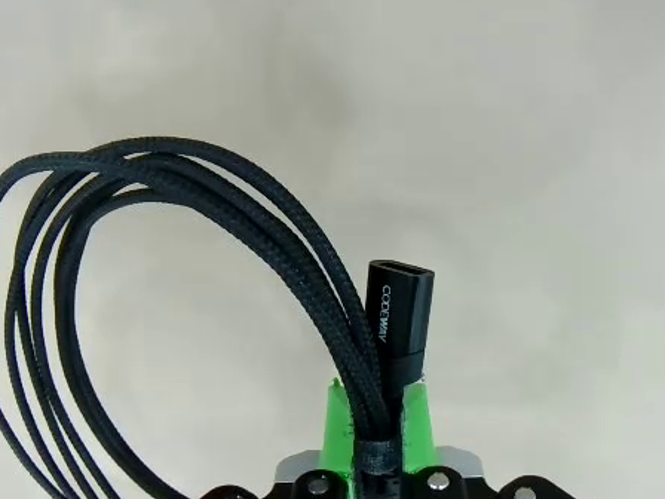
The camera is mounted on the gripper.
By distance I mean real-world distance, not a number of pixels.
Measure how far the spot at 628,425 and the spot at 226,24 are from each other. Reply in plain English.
In the real scene, the spot at 628,425 and the spot at 226,24 are separated by 28.5 centimetres, point to point.
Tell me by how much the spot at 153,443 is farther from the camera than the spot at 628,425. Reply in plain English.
The distance from the camera to the spot at 153,443 minus the distance to the spot at 628,425 comes out to 6.6 centimetres.
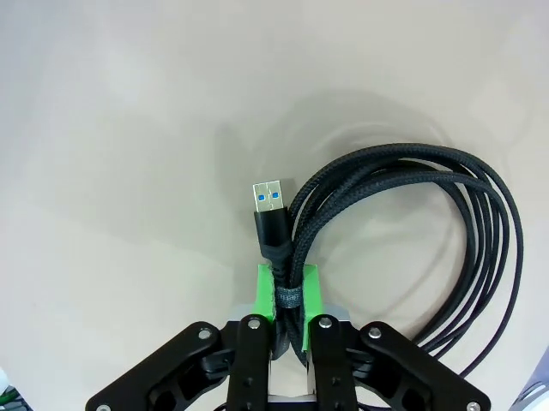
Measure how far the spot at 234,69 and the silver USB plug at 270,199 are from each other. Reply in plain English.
In the real scene, the spot at 234,69 and the silver USB plug at 270,199 are separated by 6.1 centimetres, point to point.
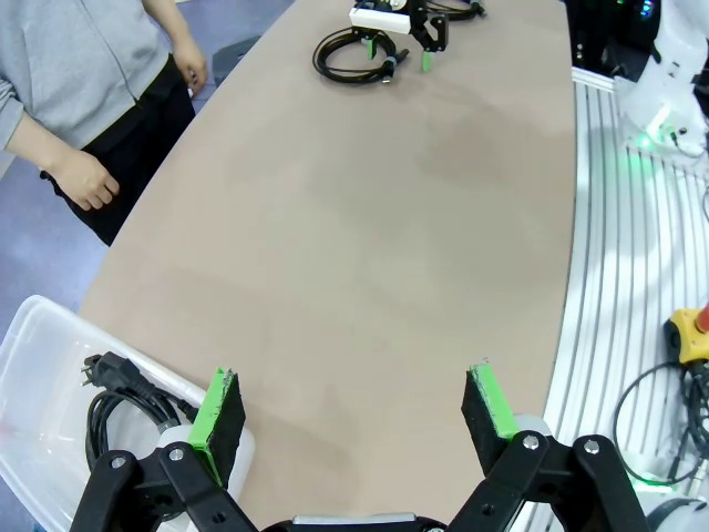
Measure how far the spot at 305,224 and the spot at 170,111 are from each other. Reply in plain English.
In the real scene, the spot at 305,224 and the spot at 170,111 are separated by 50.9 centimetres, point to point.
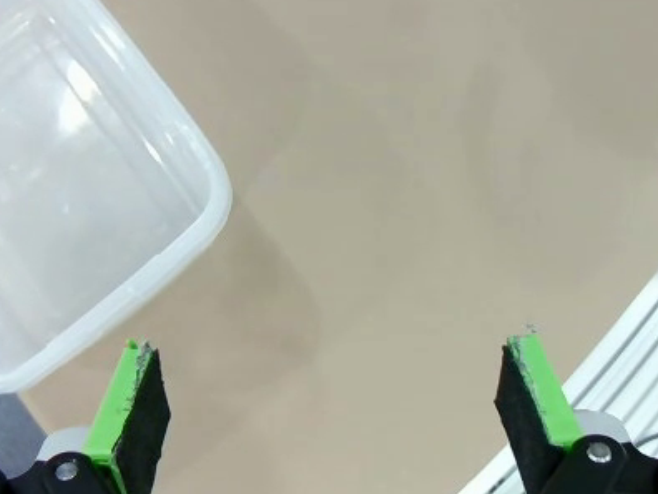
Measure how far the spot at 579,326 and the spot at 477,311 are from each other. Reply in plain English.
In the real scene, the spot at 579,326 and the spot at 477,311 are separated by 8.7 centimetres, point to point.
